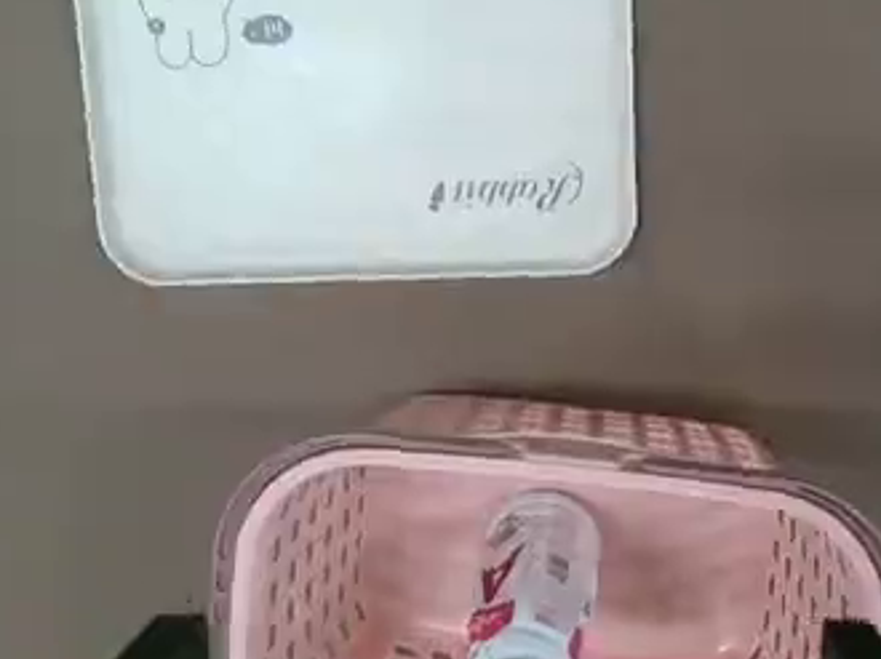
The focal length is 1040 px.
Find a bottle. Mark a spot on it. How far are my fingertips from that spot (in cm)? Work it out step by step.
Where the fingertips would meet: at (521, 633), depth ≈ 15.6 cm
Bottle: at (532, 614), depth ≈ 46.3 cm
Ahead = object depth − fingertip depth = 46.3 − 15.6 = 30.7 cm
Right of the fingertips ≈ -1.1 cm
Down from the fingertips ≈ 9.1 cm
Straight-line distance = √(ahead² + right² + down²) = √(30.7² + (-1.1)² + 9.1²) = 32.0 cm
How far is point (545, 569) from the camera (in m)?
0.508
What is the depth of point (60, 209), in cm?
60.1
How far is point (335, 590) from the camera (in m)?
0.572
